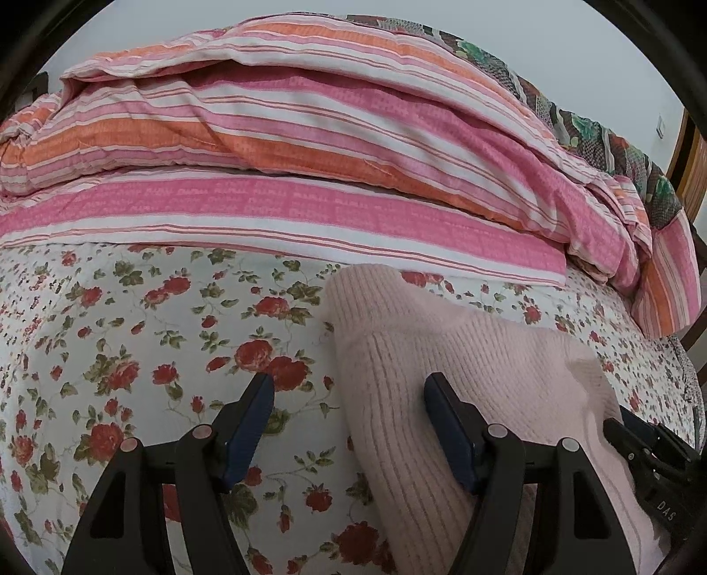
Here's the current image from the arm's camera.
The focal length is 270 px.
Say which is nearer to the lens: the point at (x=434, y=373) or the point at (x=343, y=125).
That would be the point at (x=434, y=373).

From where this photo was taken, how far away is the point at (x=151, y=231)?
It's about 18.0 centimetres away.

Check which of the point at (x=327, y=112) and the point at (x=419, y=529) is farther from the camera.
That would be the point at (x=327, y=112).

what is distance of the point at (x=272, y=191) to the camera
23.6 centimetres or so.

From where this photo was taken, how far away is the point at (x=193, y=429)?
I'd say 7.1 centimetres.

